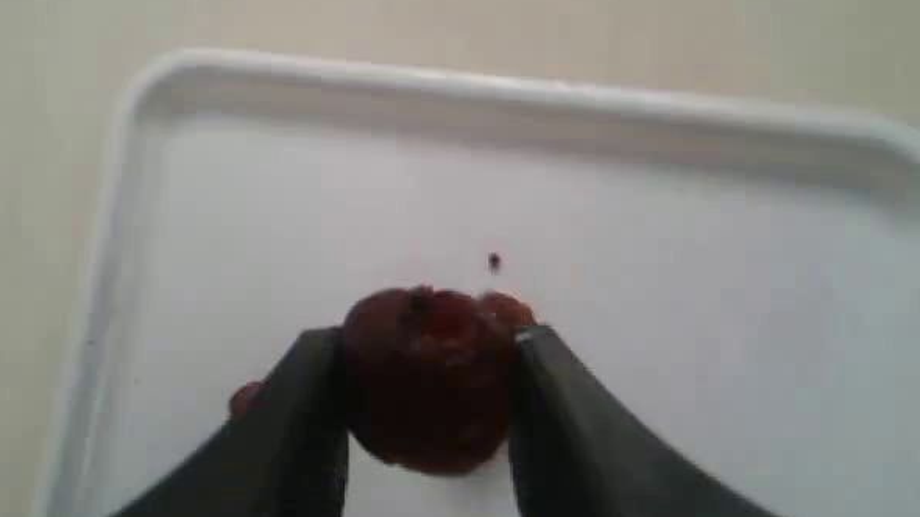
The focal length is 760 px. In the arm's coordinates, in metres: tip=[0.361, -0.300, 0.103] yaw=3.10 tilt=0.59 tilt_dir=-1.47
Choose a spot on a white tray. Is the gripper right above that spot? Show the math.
White tray: pixel (721, 253)
Spot straight below the gripper: (429, 382)
Offset right in the picture ≈ 0.080 m
Offset up in the picture ≈ 0.034 m
Picture right, in the arm's axes = (cos(yaw), sin(yaw)) = (cos(3.10), sin(3.10)) = (-0.999, 0.042)
Picture up, in the arm's axes = (-sin(yaw), cos(yaw)) = (-0.042, -0.999)
Move = offset right · picture right + offset up · picture up = 0.080 · (-0.999, 0.042) + 0.034 · (-0.042, -0.999) = (-0.081, -0.031) m
New position = tip + move = (0.361, -0.300) + (-0.081, -0.031) = (0.280, -0.331) m
Distance to move = √((-0.081)² + (-0.031)²) = 0.087 m
Lined up (within 0.02 m)? 0.087 ≥ 0.02, so no
